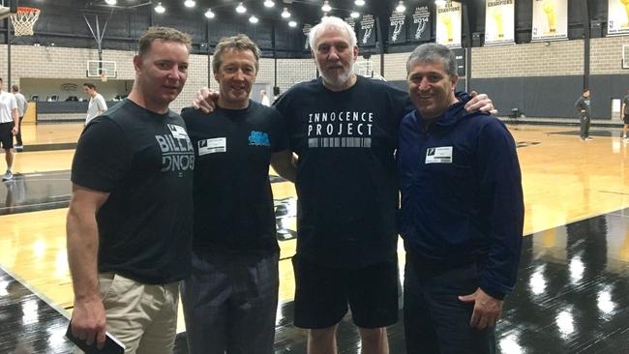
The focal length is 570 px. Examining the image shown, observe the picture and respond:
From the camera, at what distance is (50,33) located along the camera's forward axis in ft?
94.6

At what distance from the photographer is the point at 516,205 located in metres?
2.23

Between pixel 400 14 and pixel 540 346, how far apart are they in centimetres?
2991

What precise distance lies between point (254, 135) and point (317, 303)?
92cm

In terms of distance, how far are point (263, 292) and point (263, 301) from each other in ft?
0.13

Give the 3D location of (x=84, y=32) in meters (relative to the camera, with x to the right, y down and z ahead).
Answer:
(-12.03, -7.57, 29.84)

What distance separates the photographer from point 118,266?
7.23ft

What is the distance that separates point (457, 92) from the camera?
8.70 ft

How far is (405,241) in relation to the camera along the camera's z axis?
254cm

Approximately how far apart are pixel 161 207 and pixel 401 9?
91.4ft

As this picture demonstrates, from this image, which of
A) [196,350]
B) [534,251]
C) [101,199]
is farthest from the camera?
[534,251]

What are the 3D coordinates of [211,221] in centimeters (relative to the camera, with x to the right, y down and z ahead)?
(-47, 20, 259)

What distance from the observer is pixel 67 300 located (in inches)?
184

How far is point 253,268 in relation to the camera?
2.60m

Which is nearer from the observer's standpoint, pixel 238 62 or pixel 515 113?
pixel 238 62

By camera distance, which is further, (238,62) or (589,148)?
(589,148)

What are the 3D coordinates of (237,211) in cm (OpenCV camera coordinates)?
(-35, 16, 258)

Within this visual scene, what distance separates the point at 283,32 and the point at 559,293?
109 feet

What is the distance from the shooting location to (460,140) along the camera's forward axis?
7.63ft

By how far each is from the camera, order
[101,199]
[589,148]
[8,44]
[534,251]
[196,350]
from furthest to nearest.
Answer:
[8,44], [589,148], [534,251], [196,350], [101,199]

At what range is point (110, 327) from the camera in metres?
2.17

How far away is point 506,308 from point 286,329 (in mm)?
1728

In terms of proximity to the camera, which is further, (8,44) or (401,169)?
(8,44)
